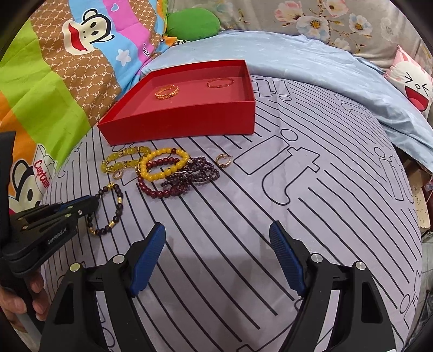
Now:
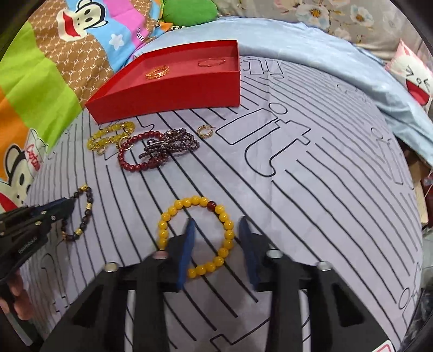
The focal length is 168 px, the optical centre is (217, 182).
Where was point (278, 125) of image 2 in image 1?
[290, 153]
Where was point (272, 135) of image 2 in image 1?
[285, 163]
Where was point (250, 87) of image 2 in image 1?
[261, 111]
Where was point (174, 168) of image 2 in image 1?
[196, 197]
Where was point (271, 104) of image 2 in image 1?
[283, 131]
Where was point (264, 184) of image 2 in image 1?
[280, 212]
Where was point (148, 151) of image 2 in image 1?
[170, 180]
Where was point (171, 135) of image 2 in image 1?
[192, 164]
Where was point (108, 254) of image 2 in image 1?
hidden
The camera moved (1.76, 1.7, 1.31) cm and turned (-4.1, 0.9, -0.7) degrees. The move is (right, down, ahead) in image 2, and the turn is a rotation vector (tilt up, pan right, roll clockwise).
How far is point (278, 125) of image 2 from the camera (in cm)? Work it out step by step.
Match in image 1: (290, 153)
Lens distortion: too large to triangulate
Depth by eye: about 17.7 cm
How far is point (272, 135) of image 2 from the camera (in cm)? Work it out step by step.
Match in image 1: (285, 163)
Lens distortion: too large to triangulate
Depth by eye: about 16.9 cm
